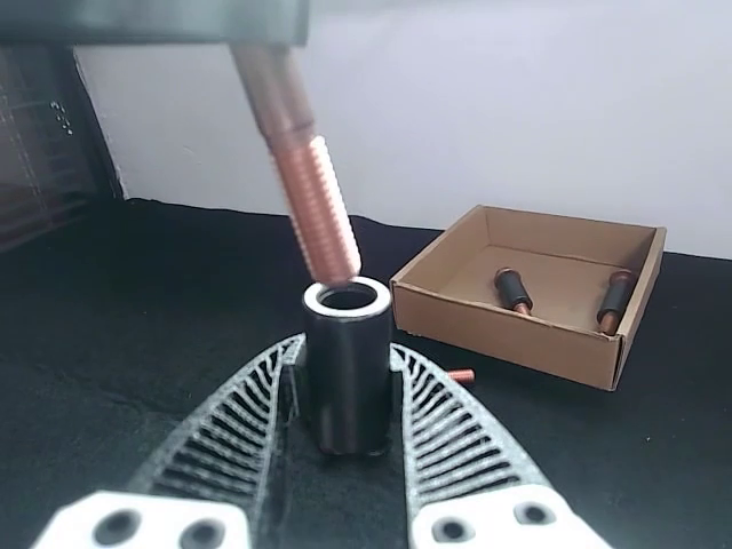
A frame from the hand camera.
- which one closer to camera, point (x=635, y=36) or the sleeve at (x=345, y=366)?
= sleeve at (x=345, y=366)
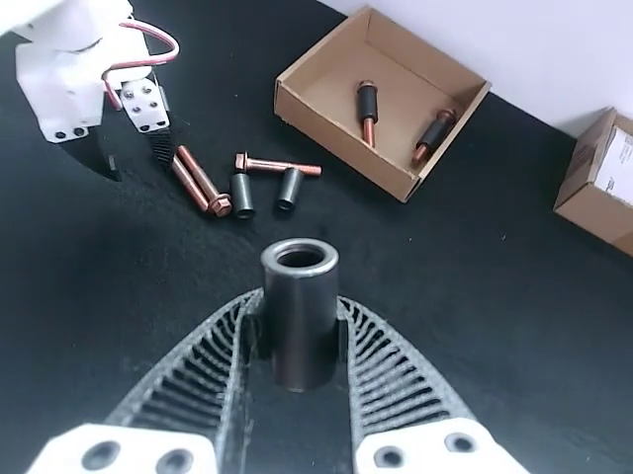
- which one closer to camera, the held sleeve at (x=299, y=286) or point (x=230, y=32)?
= held sleeve at (x=299, y=286)
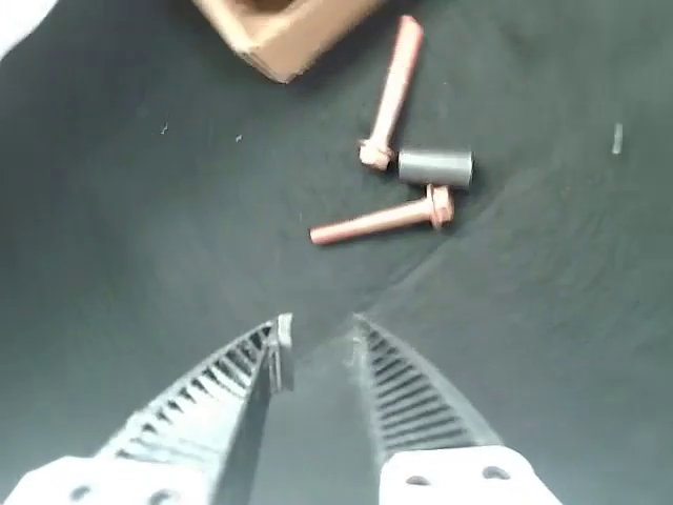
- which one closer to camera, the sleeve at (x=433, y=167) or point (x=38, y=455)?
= sleeve at (x=433, y=167)
